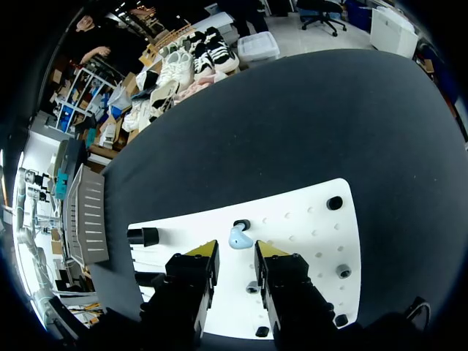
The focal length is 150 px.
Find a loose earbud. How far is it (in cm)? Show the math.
Pixel: (239, 237)
Edge pixels: (232, 227), (245, 249)
Size in pixels = √((245 − 232)² + (249 − 227)²) = 26 px
Actual size ≈ 1.8 cm
Depth = focal length × actual size / size in pixels = 150 × 1.8 / 26 = 10.4 cm
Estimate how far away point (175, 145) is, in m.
0.199
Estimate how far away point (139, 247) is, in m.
0.185
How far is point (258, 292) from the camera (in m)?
0.114
